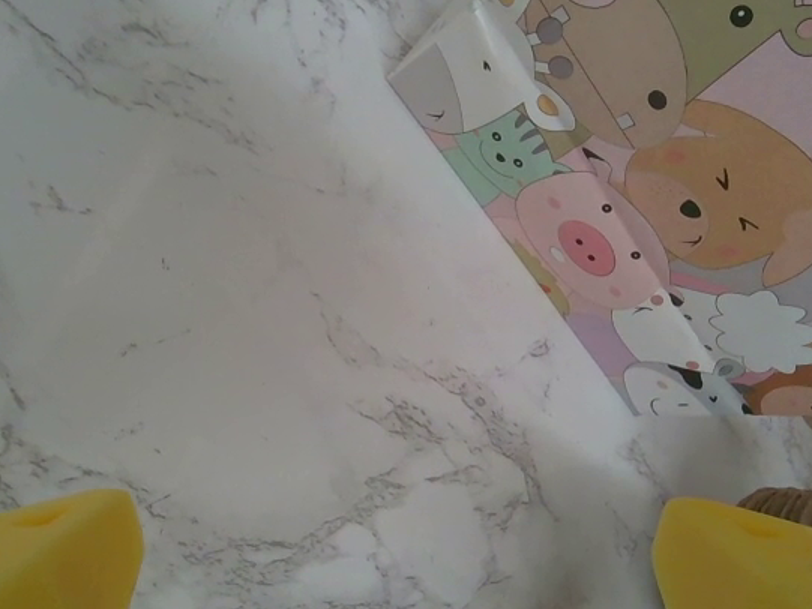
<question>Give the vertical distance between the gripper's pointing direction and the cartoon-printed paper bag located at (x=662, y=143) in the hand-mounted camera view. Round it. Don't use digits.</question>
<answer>Four centimetres up.</answer>
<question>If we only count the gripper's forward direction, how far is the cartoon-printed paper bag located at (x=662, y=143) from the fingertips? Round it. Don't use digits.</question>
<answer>Twelve centimetres.</answer>
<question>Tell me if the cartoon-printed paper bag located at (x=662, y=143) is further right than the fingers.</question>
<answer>Yes.</answer>
